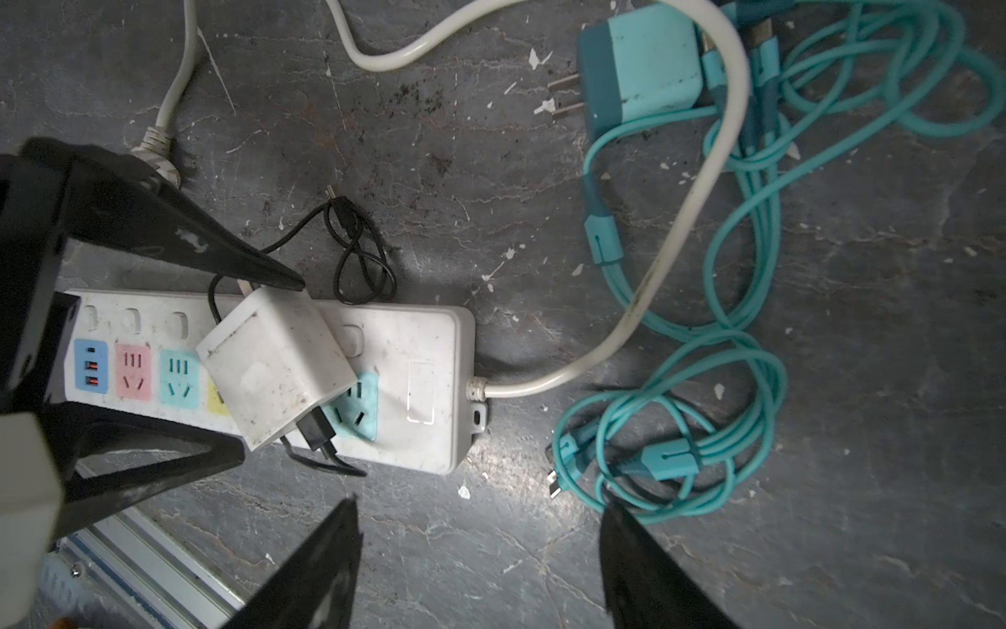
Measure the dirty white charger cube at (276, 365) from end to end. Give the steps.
Real size ≈ 5.6 cm
Endpoints: (241, 302), (304, 414)
Apparent size = √((304 − 241)² + (414 − 302)²) = 129 px
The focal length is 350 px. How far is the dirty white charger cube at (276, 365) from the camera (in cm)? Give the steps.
Distance = focal length × real size ÷ apparent size = 350 × 5.6 ÷ 129 = 15.2 cm
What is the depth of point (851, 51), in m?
0.134
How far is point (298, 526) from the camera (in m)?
0.238
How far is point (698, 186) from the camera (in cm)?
12.6
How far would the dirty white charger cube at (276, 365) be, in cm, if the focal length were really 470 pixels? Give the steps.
Distance = focal length × real size ÷ apparent size = 470 × 5.6 ÷ 129 = 20.4 cm
